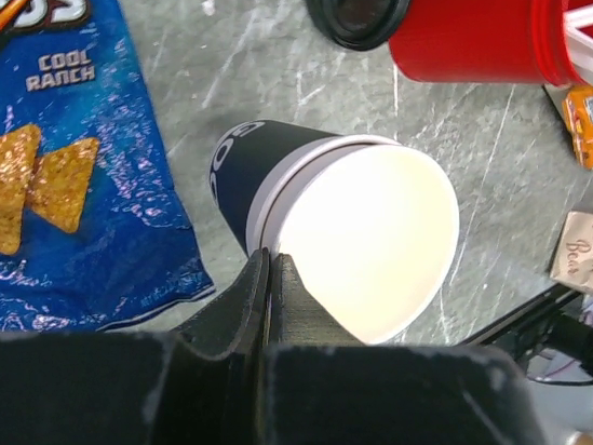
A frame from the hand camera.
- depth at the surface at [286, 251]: 0.148 meters
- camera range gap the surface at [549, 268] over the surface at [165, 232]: 0.387 meters
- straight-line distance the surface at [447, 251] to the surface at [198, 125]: 0.204 meters
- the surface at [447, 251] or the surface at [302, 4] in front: The surface at [447, 251]
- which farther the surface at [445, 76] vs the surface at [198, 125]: The surface at [445, 76]
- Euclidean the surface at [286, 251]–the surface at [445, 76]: 0.296 meters
